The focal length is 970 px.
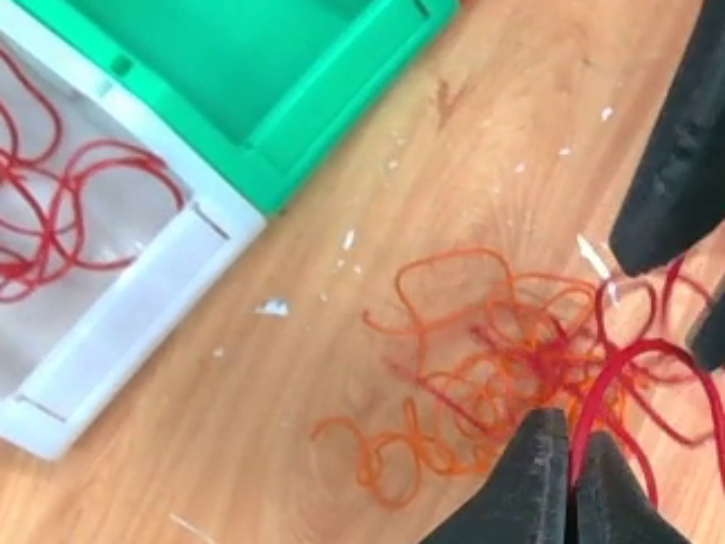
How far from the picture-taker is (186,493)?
0.40m

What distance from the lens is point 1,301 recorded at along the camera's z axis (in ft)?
1.40

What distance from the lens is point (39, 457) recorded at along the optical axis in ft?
1.36

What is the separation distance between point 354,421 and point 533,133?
5.76 inches

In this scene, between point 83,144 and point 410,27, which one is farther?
point 83,144

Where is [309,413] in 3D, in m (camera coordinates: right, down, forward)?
(-0.019, 0.058, 0.405)

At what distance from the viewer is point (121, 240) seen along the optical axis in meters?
0.43

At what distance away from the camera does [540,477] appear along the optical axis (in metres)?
0.11

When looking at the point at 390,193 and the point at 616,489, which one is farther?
the point at 390,193

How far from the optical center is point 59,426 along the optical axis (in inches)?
14.99

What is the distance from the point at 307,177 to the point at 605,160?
127 mm

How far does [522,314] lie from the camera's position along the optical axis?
403 mm

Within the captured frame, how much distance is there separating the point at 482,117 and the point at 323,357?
125mm

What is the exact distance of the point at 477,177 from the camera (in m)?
0.42

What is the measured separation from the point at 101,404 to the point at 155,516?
0.05m

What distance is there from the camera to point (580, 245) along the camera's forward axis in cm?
40.8

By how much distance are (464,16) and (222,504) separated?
0.23m

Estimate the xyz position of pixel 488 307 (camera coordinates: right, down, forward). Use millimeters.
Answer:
(54, 15, 406)

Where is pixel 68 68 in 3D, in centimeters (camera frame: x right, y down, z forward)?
(-9.8, -7.0, 36.6)

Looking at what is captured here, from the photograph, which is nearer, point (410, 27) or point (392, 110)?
point (410, 27)

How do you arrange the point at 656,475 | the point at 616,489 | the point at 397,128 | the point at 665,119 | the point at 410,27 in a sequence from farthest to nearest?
the point at 397,128 > the point at 410,27 > the point at 656,475 > the point at 665,119 > the point at 616,489

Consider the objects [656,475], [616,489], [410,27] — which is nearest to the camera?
[616,489]

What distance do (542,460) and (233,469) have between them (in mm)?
299
